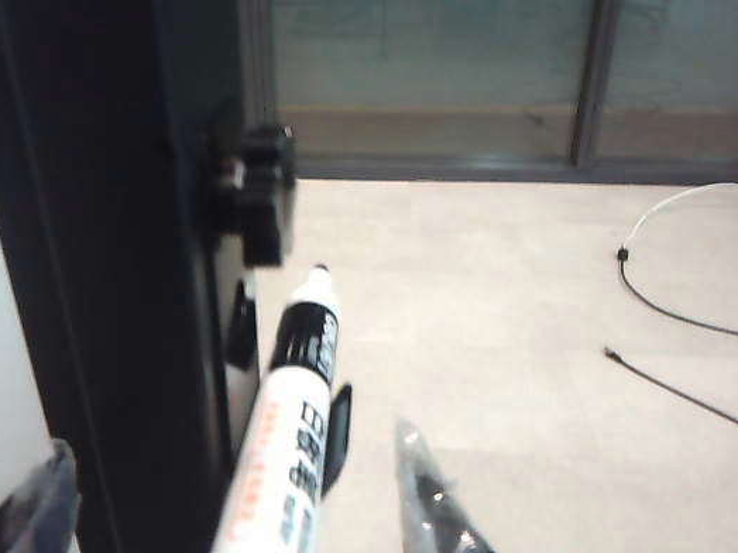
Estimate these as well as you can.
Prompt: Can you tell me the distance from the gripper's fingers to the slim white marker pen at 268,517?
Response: 11 millimetres

